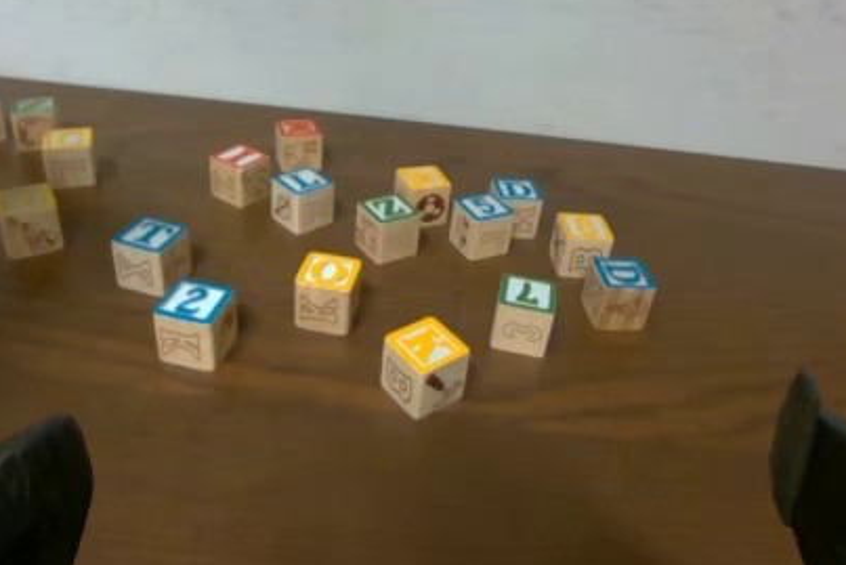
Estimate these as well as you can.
With a reach of 10 cm from the fingertips, would the gripper be unable to touch the block near (425,356) without moving the arm? Return a boolean.
true
Quick question: if the gripper goes left, does it move toward the yellow-topped cube near (584,238)? Return a boolean.
false
Which vertical direction in the frame gets the block near (425,356) over to the yellow-topped cube near (584,238)?
up
Can you tell me whether moving the gripper 59 cm forward would bring its fingertips beyond the yellow-topped cube near (584,238)? Return a boolean.
true
